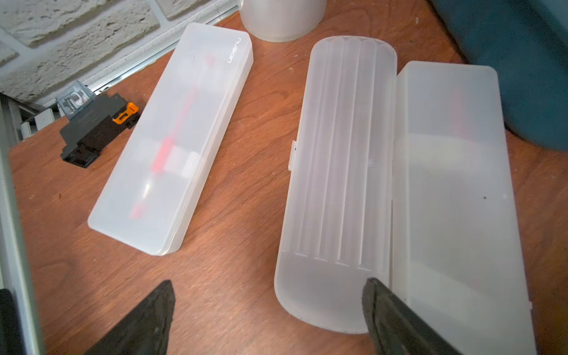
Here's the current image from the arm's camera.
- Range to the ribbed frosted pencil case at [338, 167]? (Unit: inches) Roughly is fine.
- 7 inches
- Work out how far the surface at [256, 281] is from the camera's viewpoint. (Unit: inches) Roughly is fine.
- 7 inches
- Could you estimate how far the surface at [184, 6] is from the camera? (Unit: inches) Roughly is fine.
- 10 inches
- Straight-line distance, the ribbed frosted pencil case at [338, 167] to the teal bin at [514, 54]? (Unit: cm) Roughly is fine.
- 16 centimetres
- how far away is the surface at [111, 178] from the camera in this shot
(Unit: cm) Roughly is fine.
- 17 centimetres
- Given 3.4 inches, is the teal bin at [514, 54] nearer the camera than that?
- no
